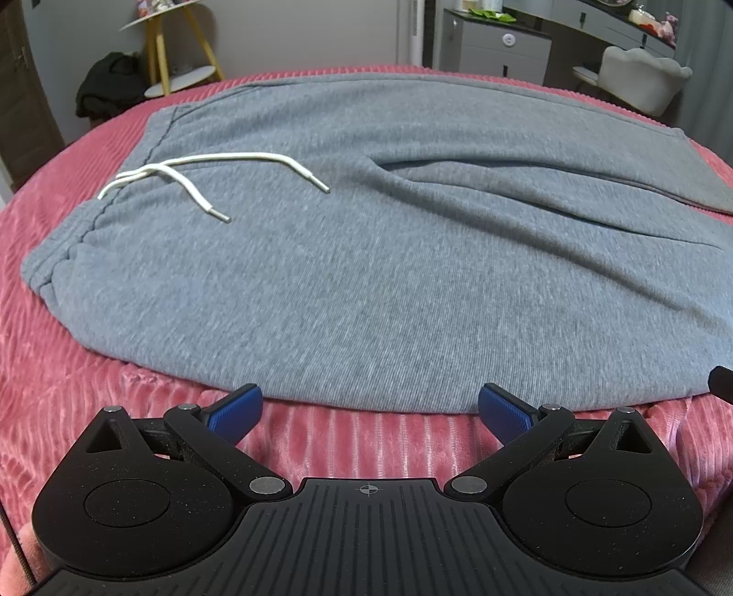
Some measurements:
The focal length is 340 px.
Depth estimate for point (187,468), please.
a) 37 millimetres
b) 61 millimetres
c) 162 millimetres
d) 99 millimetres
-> b)
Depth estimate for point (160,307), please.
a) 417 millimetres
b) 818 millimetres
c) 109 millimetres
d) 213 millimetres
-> d)
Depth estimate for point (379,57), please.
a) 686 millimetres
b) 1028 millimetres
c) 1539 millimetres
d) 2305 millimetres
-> c)
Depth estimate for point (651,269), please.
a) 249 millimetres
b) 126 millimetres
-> a)
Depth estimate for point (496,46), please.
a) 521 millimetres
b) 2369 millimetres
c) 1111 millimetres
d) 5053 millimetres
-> c)
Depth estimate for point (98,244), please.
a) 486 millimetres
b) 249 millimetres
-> b)
